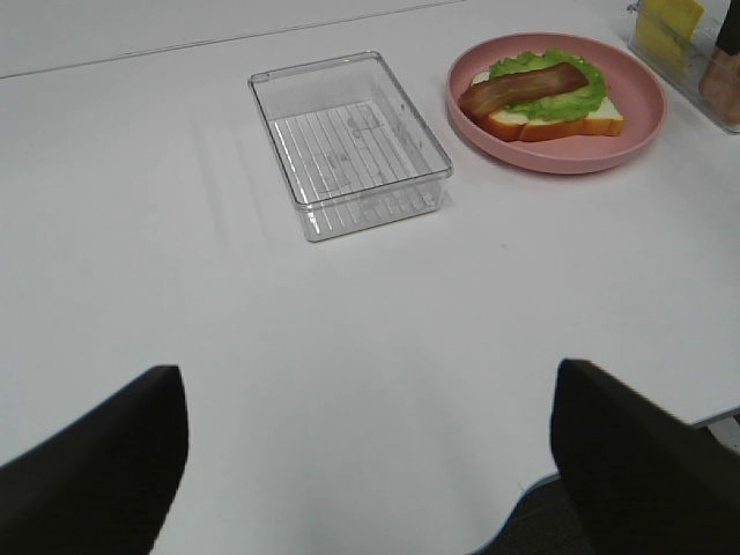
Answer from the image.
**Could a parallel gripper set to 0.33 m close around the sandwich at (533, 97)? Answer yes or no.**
yes

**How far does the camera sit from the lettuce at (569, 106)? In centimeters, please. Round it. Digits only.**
55

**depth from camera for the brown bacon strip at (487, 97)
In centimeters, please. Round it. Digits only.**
55

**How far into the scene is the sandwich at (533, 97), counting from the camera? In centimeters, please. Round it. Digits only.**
55

